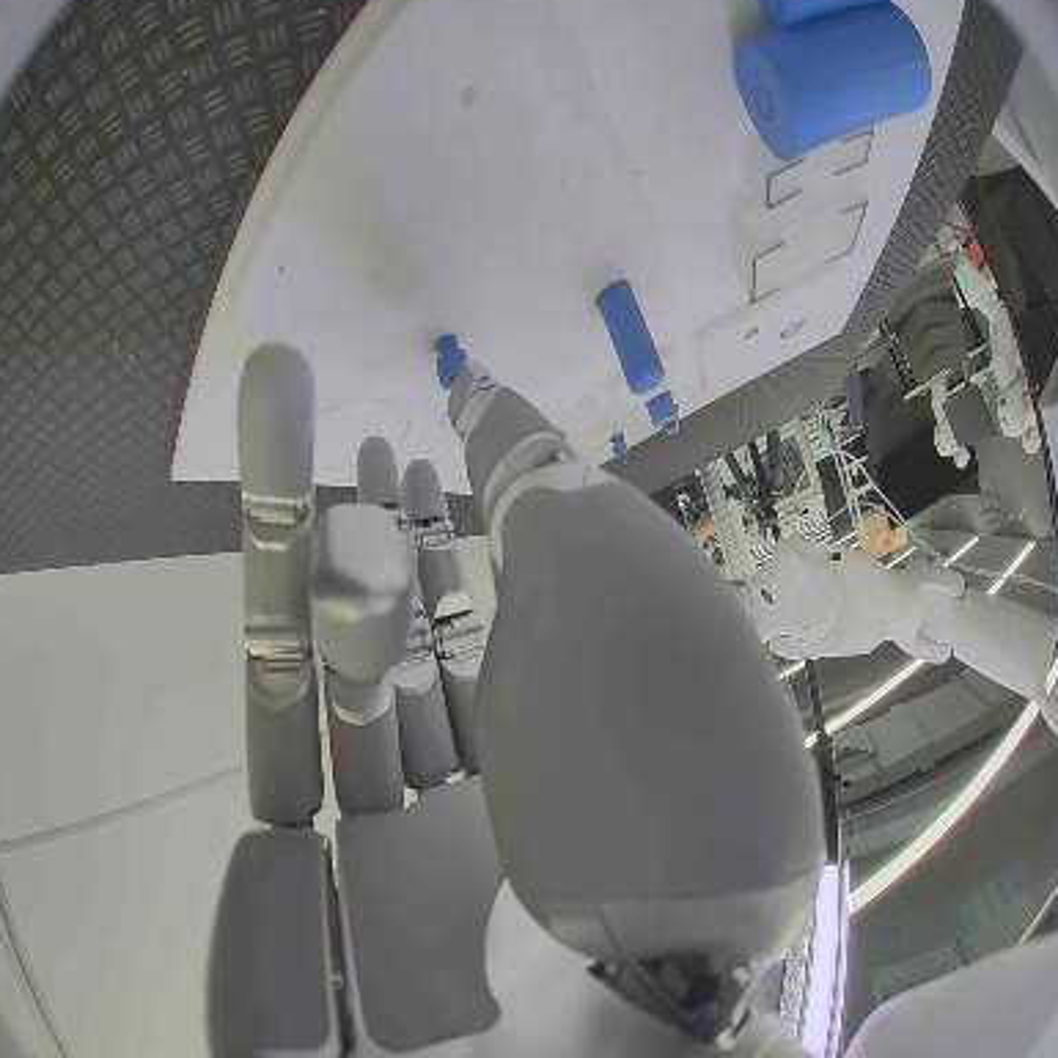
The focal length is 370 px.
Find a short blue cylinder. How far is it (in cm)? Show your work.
Position in the image: (619, 306)
Edges: (610, 284), (651, 389)
Size in the image = √((651 - 610)² + (389 - 284)²) = 113 px
Physical size ≈ 4.2 cm
Distance = focal length × physical size / size in the image = 370 × 4.2 / 113 = 13.8 cm
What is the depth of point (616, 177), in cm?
10.2
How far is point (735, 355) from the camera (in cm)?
25.6
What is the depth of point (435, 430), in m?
0.22
